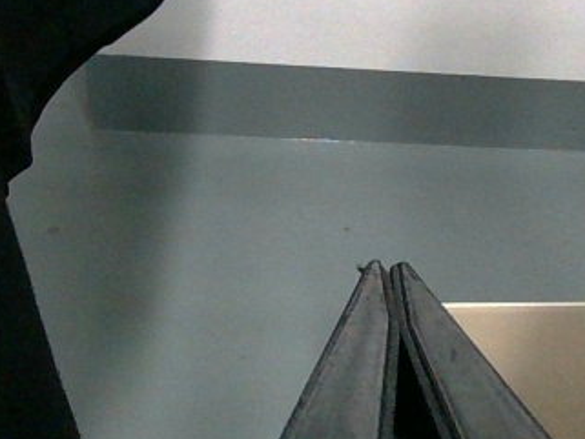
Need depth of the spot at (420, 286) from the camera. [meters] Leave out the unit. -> 0.093
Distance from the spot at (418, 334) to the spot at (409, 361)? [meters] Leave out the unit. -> 0.004
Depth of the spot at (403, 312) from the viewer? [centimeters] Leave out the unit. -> 8.7
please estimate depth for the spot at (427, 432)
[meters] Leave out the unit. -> 0.076
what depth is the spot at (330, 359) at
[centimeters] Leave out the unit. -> 7.8
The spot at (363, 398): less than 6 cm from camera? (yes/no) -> no
